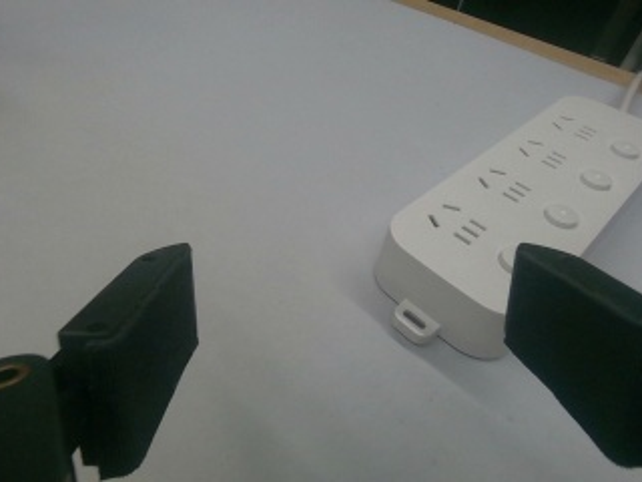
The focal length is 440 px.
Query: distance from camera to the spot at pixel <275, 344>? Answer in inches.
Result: 6.9
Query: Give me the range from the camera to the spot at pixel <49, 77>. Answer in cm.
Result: 30.6
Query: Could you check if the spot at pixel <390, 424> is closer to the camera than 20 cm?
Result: yes
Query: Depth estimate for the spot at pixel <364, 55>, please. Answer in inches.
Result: 14.8
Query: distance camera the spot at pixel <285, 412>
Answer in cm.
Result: 15.7
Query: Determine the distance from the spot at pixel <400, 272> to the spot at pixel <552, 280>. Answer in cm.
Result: 9.9
